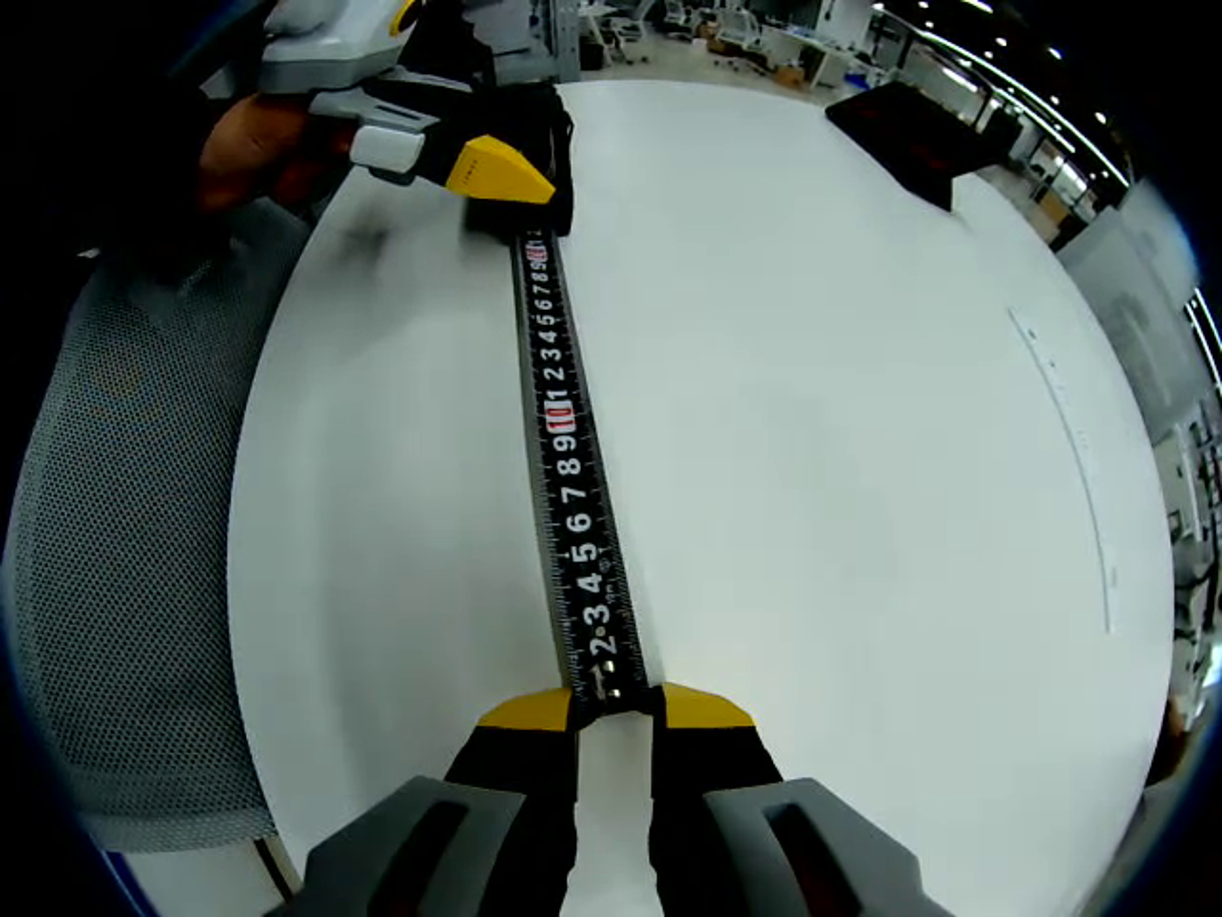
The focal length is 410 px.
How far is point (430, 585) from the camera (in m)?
0.136
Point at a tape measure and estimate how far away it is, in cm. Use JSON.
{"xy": [583, 562], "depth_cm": 11.7}
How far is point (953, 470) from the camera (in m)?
0.149
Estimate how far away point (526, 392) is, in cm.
15.0
